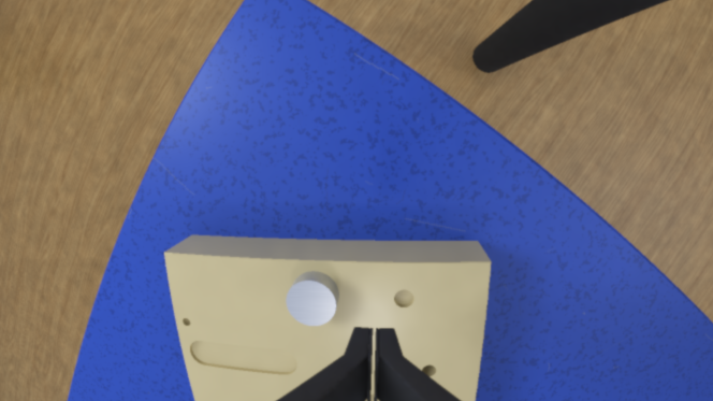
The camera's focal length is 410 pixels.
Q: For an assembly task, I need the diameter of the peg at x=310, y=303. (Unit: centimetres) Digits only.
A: 2.7
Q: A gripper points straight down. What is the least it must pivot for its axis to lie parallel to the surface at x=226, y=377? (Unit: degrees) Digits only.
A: 90
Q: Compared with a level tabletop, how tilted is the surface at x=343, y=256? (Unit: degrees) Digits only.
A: 89
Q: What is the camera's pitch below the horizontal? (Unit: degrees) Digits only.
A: 77
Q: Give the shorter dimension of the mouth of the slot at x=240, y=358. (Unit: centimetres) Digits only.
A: 2.0
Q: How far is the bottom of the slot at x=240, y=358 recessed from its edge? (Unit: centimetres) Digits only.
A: 0.3
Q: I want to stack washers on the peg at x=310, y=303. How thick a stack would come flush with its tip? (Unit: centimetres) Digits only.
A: 1.4
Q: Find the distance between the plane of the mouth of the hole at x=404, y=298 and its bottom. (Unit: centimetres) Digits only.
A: 0.4
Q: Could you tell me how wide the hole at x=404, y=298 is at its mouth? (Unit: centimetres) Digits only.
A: 1.1
